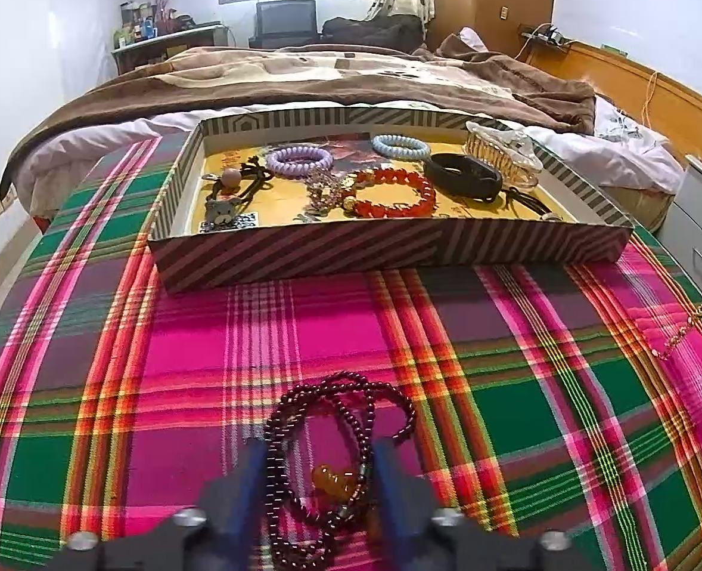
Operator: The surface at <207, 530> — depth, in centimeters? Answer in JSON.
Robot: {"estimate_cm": 6}
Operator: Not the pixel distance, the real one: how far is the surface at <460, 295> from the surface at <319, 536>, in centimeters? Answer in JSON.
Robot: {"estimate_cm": 14}
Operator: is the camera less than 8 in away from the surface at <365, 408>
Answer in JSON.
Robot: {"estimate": true}
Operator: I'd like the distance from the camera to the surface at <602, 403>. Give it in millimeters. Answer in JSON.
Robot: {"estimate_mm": 143}
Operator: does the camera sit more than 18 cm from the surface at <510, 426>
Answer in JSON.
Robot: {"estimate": false}
